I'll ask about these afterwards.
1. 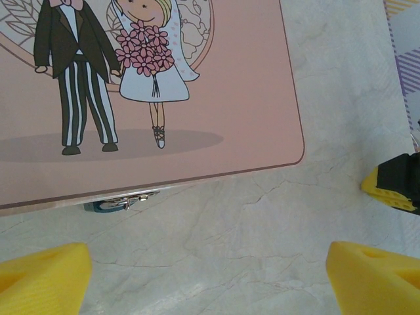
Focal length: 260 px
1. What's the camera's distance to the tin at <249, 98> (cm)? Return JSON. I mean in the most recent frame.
{"answer_cm": 15.6}
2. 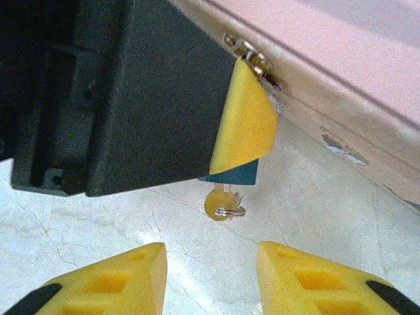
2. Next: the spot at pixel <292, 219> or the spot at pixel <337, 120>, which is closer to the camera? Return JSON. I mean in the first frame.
{"answer": "spot at pixel <292, 219>"}
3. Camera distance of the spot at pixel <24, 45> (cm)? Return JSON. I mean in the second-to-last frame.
{"answer_cm": 9.6}
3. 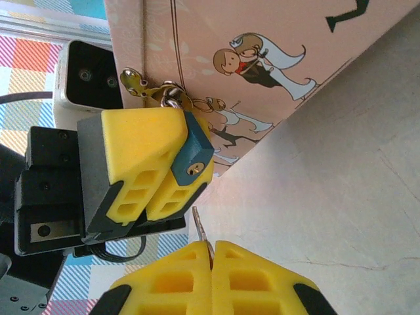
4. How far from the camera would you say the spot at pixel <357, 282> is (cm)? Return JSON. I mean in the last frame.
{"answer_cm": 14.3}
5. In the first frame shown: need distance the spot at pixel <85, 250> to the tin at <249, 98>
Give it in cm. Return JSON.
{"answer_cm": 11.7}
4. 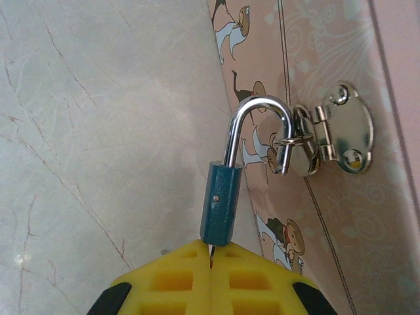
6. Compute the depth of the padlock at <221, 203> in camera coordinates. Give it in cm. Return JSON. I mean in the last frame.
{"answer_cm": 8.3}
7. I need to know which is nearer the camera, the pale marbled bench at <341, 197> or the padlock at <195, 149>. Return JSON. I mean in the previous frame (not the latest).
{"answer": "padlock"}
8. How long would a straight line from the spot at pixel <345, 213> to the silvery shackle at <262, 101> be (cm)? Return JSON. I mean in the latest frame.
{"answer_cm": 3.9}
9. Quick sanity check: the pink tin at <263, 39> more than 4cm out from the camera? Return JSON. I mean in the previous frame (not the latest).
{"answer": true}
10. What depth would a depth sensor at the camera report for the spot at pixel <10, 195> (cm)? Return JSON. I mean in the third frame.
{"answer_cm": 18.2}
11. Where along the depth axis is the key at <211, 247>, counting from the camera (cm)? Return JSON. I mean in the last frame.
{"answer_cm": 8.6}
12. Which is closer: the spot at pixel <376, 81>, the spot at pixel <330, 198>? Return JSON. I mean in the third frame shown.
{"answer": "spot at pixel <376, 81>"}
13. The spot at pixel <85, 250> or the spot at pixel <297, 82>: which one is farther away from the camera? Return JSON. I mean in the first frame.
{"answer": "spot at pixel <297, 82>"}
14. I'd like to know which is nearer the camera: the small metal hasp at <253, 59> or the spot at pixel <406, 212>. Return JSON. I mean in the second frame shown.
{"answer": "small metal hasp at <253, 59>"}
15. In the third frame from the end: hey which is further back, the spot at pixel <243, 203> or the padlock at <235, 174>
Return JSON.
{"answer": "spot at pixel <243, 203>"}
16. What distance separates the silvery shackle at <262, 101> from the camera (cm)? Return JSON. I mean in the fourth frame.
{"answer_cm": 7.8}
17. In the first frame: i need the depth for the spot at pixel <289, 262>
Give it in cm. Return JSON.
{"answer_cm": 27.8}
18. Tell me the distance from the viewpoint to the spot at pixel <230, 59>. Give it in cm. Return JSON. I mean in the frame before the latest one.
{"answer_cm": 9.8}
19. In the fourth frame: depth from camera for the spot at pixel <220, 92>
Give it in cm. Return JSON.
{"answer_cm": 13.6}
